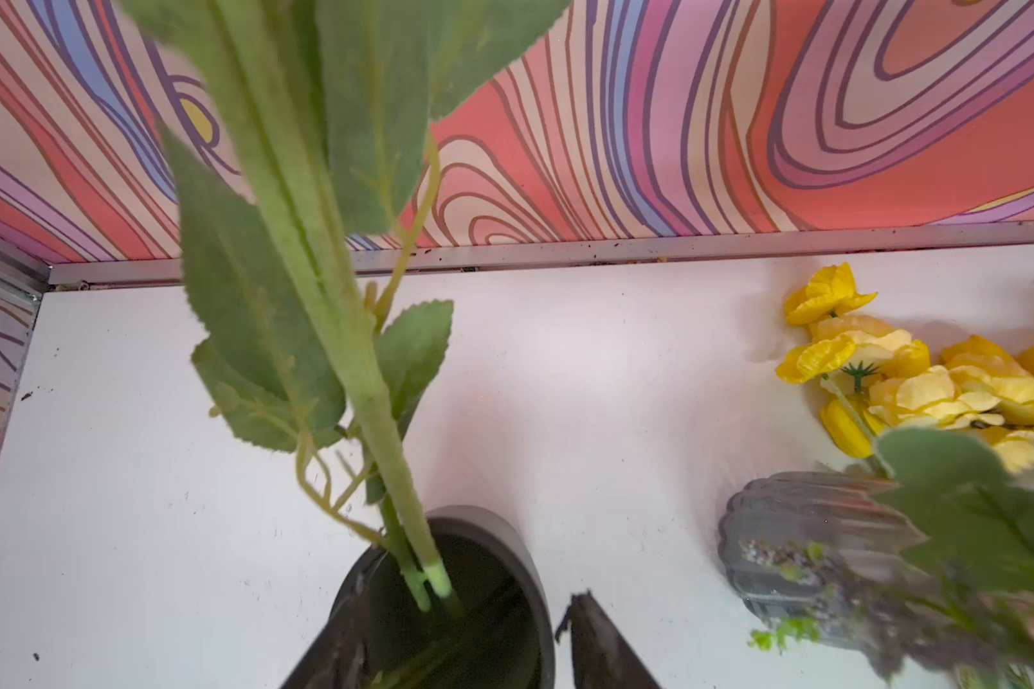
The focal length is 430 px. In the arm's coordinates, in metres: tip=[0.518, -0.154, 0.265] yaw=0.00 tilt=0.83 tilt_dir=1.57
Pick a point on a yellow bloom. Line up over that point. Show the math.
Yellow bloom: pixel (829, 293)
Spot straight below the gripper: (466, 573)
Error right in the image: about 0.294 m
Error up in the image: about 0.196 m
Image right, in the arm's axes = (cos(yaw), sin(yaw)) = (cos(0.00), sin(0.00)) = (1.000, 0.000)
Image up, in the arm's axes = (-sin(yaw), cos(yaw)) = (0.000, 1.000)
Move = error right * image right + error up * image up = 0.294 * (1.000, 0.000) + 0.196 * (0.000, 1.000) = (0.294, 0.196) m
New position = tip + move = (0.518, -0.154) + (0.294, 0.196) = (0.812, 0.042) m
Distance to move = sqrt(0.294^2 + 0.196^2) = 0.353 m
Lined up already (within 0.02 m)? 0.353 >= 0.02, so no
